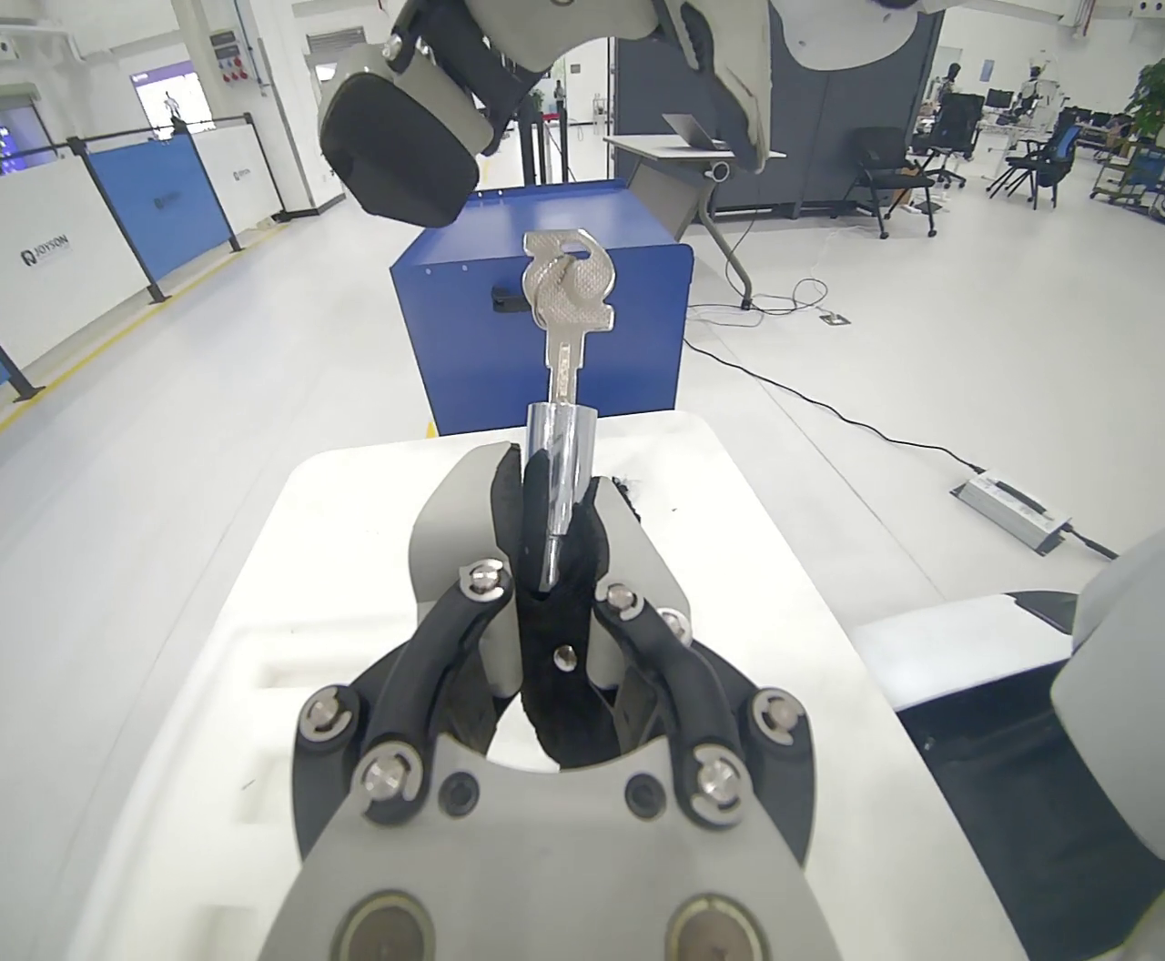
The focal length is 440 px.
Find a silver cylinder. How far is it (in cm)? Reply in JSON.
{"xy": [556, 429], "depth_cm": 11.6}
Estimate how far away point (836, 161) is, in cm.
327.9
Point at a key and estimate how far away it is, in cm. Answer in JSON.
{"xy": [564, 288], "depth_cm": 12.2}
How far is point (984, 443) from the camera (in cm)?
147.2
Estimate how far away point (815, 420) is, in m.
1.627
